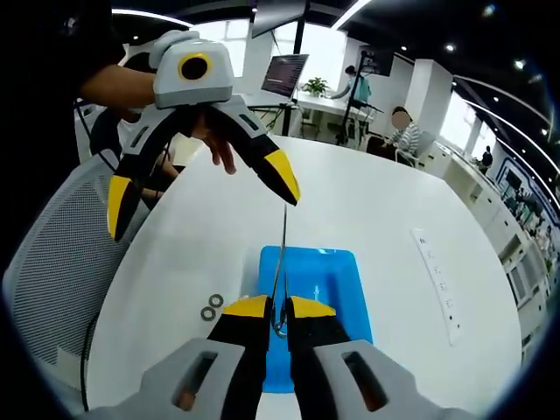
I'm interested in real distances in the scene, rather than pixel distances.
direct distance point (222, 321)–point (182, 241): 0.24 m
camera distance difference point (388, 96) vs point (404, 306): 2.84 m
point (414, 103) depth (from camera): 2.60 m
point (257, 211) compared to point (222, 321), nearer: Point (222, 321)
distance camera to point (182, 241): 0.27 m
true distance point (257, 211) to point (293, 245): 0.10 m
